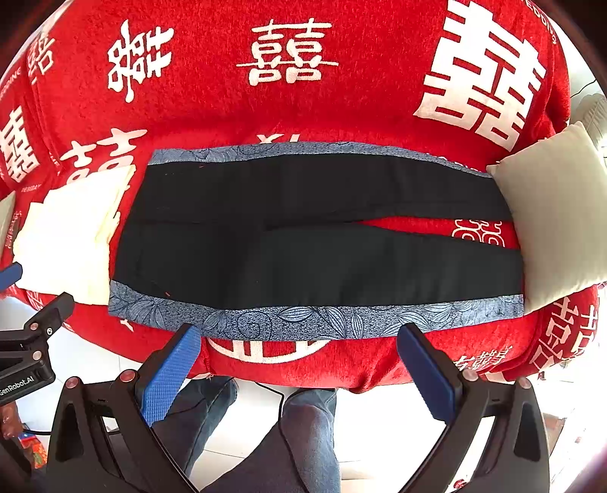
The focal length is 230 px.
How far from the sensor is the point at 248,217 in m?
0.369

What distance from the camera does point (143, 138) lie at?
1.461 ft

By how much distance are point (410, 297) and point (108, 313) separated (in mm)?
510

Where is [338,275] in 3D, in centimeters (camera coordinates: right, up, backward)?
(5.7, -2.4, -32.2)

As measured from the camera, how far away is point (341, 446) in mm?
680

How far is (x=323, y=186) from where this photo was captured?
384mm

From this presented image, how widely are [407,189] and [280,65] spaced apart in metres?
0.330

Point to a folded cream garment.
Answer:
[72, 235]

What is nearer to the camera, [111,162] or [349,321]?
[349,321]

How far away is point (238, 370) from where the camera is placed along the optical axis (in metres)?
0.346

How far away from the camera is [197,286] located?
0.325 metres

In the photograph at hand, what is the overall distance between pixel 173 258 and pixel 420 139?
21.76 inches

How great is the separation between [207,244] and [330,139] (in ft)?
1.041

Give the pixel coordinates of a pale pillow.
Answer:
(554, 212)

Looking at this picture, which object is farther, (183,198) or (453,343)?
(183,198)

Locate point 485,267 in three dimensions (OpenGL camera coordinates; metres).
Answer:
(0.350, -0.018, -0.332)

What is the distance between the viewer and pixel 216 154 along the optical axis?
42.0cm

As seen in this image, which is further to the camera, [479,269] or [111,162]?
[111,162]

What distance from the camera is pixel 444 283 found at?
0.322 meters
